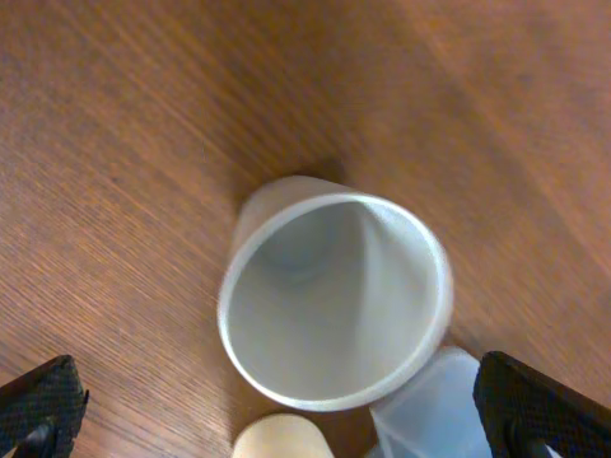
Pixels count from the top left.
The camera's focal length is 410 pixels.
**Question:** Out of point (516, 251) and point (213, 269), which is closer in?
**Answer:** point (213, 269)

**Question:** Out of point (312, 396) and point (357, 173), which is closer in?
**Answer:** point (312, 396)

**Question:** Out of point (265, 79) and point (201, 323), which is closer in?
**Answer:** point (265, 79)

